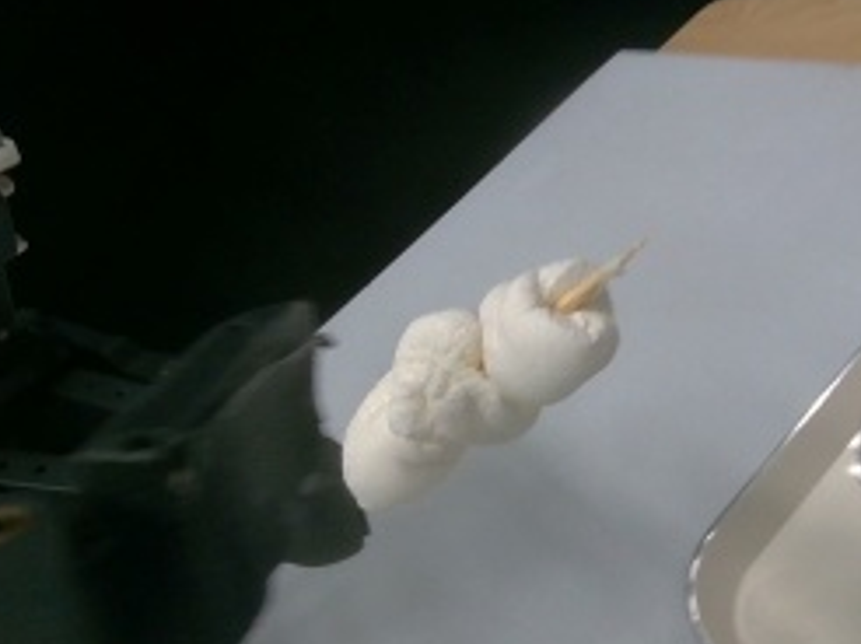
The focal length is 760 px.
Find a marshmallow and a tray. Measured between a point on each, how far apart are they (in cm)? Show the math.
Marshmallow: at (547, 348), depth: about 11.3 cm
Tray: at (834, 624), depth: about 21.2 cm
Difference across the image: about 11.8 cm
Depth difference = 21.2 - 11.3 = 9.9 cm
Straight-line distance = sqrt(difference across the image^2 + depth difference^2) = sqrt(11.8^2 + 9.9^2) = 15.4 cm
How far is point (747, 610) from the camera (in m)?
0.228
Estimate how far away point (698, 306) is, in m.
0.331
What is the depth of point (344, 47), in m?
1.024
